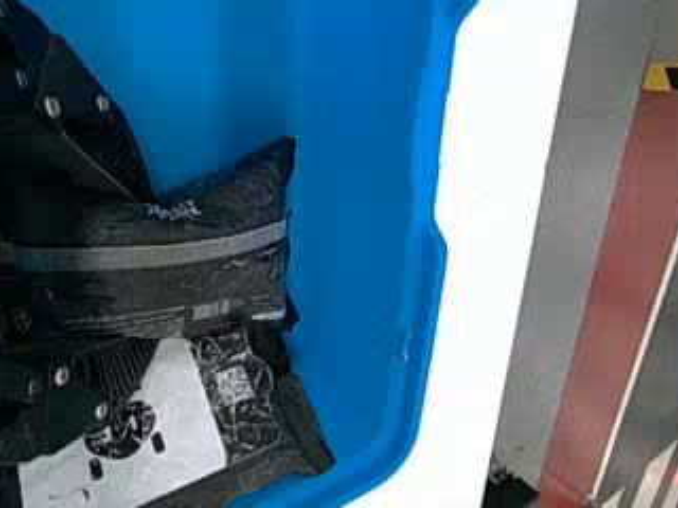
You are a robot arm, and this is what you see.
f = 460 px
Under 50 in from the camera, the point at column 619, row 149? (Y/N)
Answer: N
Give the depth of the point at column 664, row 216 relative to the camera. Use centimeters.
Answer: 250.0
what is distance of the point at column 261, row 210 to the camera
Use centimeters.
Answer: 18.7
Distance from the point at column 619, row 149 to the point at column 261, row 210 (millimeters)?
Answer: 2167
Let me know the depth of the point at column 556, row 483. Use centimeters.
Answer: 290.5
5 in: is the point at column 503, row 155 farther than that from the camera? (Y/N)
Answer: Y
